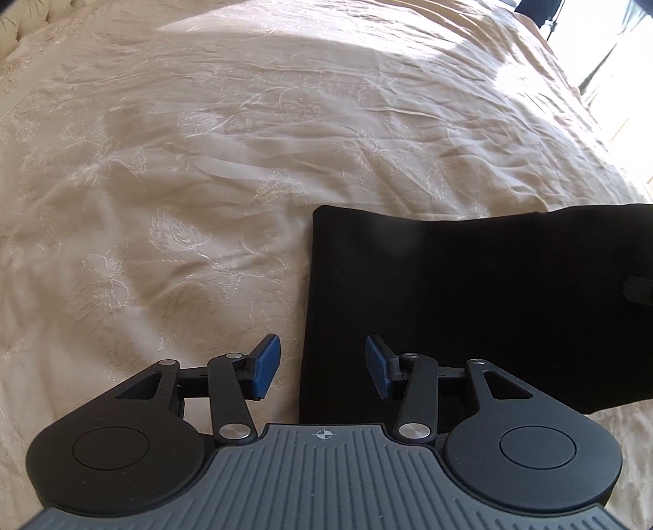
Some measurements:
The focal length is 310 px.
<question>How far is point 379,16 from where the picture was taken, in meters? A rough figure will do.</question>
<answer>0.59 meters</answer>
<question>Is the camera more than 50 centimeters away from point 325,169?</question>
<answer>No</answer>
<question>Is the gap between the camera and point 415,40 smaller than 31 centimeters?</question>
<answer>No</answer>
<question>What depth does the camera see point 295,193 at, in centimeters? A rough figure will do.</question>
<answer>25 centimeters</answer>
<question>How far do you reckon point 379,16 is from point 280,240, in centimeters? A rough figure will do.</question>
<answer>77 centimeters</answer>
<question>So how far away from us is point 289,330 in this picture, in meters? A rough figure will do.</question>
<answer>0.20 meters</answer>
